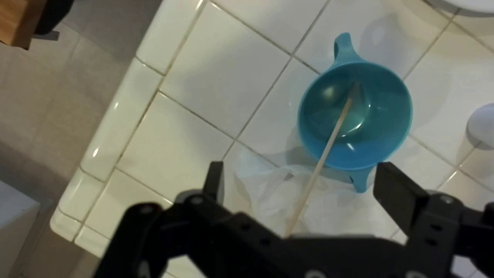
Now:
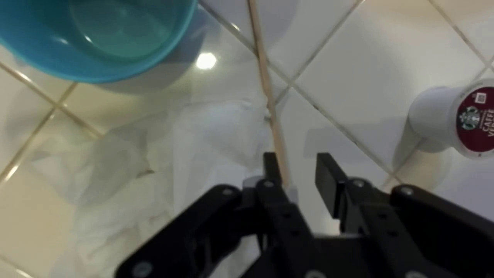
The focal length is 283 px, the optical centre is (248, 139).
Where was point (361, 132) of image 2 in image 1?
[429, 139]
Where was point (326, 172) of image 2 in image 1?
on the gripper
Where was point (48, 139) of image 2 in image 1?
[233, 159]
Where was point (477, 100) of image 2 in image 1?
out of view
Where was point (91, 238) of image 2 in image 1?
[266, 213]
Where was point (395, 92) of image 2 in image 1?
[455, 109]
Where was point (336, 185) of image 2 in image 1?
on the gripper
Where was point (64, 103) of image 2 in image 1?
[239, 138]
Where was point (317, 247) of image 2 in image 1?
on the gripper
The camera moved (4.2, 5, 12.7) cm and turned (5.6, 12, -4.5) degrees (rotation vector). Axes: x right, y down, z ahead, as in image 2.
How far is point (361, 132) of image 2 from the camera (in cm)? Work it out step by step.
Same point in image 1: (429, 139)
Lens distortion: small
Without the rotation = (429, 139) rotated by (-5.6, -12, 4.5) degrees = (354, 176)
Shift in y = 176 − 132 = 44 px
Pixels from centre = 176 − 139 = 37 px
Depth = (focal length × move down − pixels from centre × move ahead) ÷ shift = (283 × 5 − 37 × 12.7) ÷ 44 = (1415 − 469.9) ÷ 44 = 945.1 ÷ 44 = 21.5 cm
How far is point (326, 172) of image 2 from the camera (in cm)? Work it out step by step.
Same point in image 1: it moves with the camera, so can't triangulate
Depth ≈ 15.3 cm
